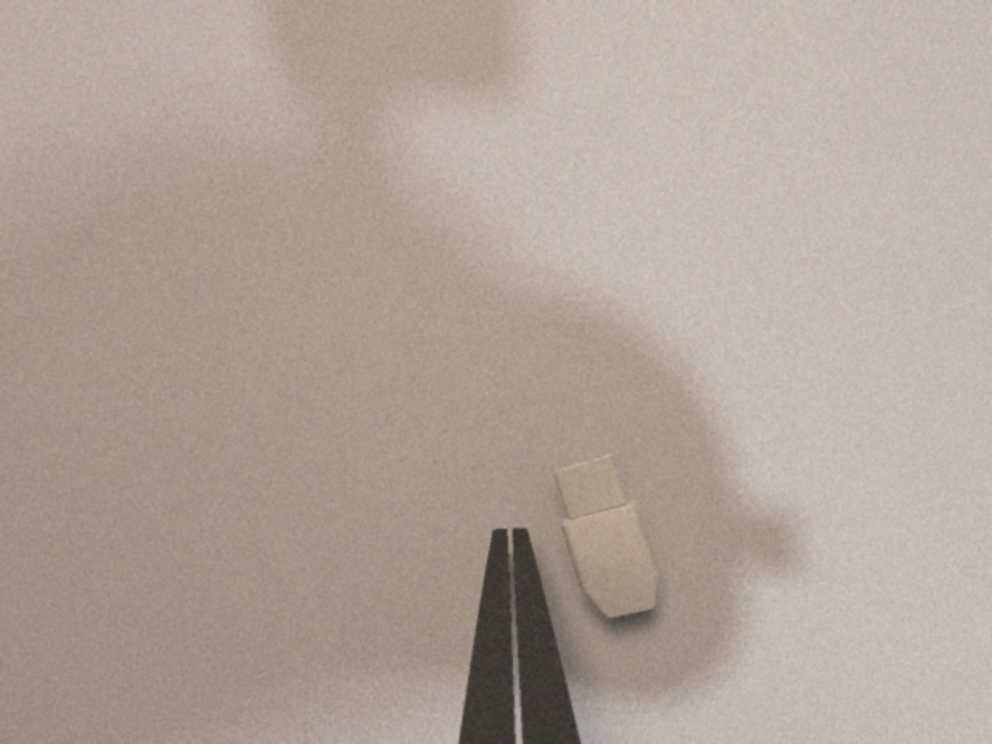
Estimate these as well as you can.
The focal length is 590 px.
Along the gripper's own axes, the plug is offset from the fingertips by 18 millimetres right, 6 millimetres up and 8 millimetres back.
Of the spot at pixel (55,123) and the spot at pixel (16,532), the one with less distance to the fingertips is the spot at pixel (16,532).
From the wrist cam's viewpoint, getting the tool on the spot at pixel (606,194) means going up.
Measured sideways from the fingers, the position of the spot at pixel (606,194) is 20 millimetres right.
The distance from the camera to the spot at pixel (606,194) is 123 millimetres.
